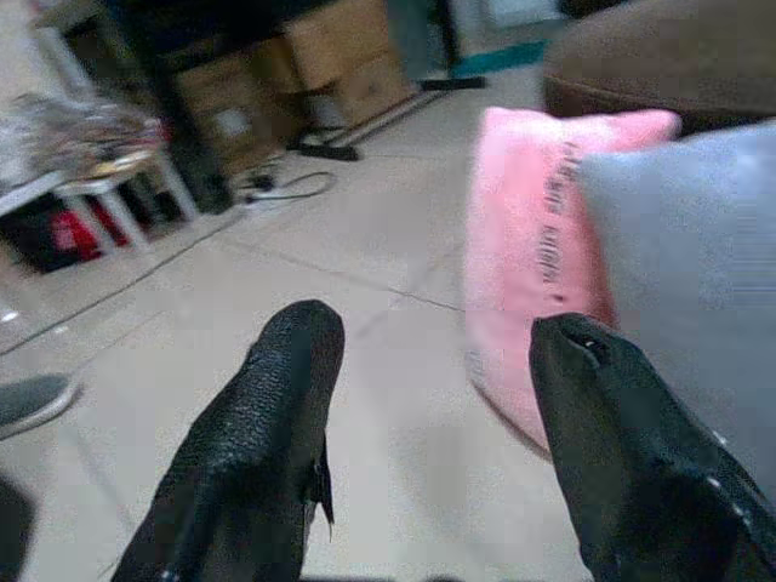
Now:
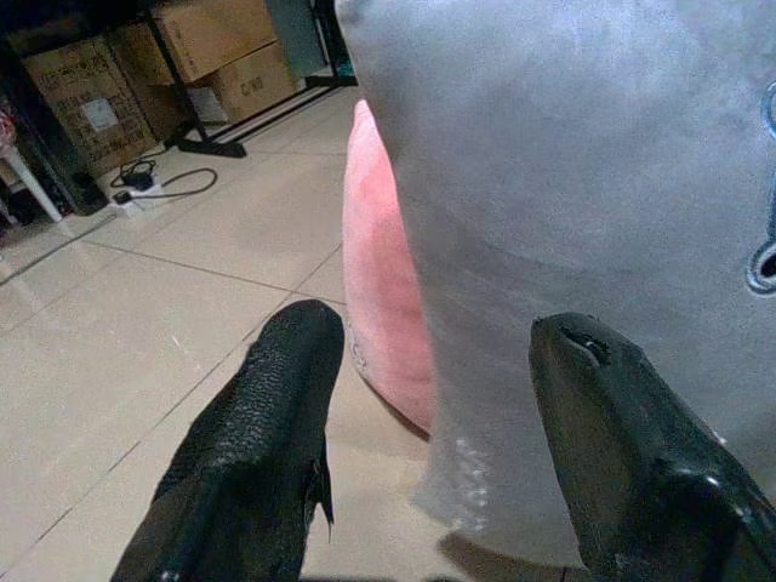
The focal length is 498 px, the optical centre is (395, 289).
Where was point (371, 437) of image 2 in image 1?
[480, 447]
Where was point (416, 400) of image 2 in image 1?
[531, 412]
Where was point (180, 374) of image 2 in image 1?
hidden
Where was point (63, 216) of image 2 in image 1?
[198, 215]
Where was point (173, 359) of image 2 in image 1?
hidden
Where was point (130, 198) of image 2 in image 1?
[254, 199]
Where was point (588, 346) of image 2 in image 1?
on the gripper
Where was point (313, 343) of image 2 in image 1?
on the gripper
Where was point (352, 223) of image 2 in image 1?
[474, 228]
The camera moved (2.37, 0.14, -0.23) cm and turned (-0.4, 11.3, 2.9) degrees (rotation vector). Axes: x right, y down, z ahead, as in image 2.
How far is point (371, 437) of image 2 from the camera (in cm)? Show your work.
Match in image 1: (480, 447)
Lens distortion: small
Without the rotation = (480, 447) rotated by (0.4, -11.3, -2.9) degrees = (389, 439)
Shift in x = 389 - 371 = 18 px
Pixels from centre = 389 - 395 = -6 px
Depth = (focal length * move right - pixels from centre * move ahead) / shift = (498 * 2.37 - (-6) * (-0.23)) / 18 = (1180.26 - 1.38) / 18 = 1178.88 / 18 = 65.5 cm
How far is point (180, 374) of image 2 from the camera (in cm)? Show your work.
Match in image 1: hidden, so can't triangulate
Depth ~ 82.6 cm
